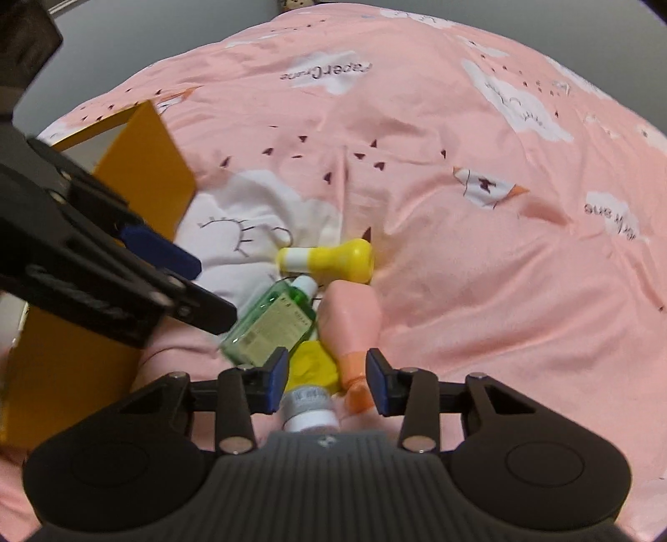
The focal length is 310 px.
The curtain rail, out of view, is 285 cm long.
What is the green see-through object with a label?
A small bottle

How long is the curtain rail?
The curtain rail is 285 cm long.

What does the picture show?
Black robot grippers near several small, colourful containers and an open box on printed bedding.

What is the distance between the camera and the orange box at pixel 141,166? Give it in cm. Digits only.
21.4

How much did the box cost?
Can't tell from the photo

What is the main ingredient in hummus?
Chickpeas

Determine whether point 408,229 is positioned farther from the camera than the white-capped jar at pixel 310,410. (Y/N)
Y

